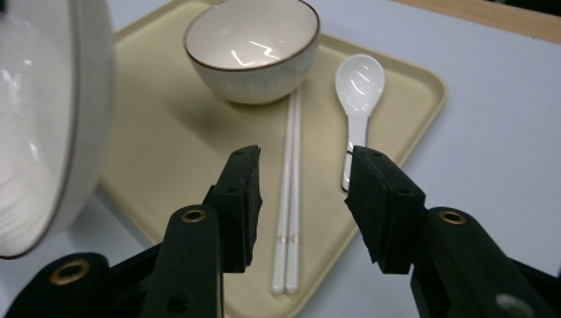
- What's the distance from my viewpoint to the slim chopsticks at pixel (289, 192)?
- 28.2 centimeters
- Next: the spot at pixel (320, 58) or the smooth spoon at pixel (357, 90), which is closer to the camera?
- the smooth spoon at pixel (357, 90)
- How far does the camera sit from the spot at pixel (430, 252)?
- 6.9 centimeters
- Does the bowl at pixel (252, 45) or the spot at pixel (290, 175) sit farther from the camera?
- the bowl at pixel (252, 45)
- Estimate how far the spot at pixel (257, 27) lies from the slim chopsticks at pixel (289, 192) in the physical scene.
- 20.9 centimeters
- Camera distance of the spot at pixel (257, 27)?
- 35.0 centimeters
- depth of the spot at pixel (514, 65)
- 34.9 centimeters
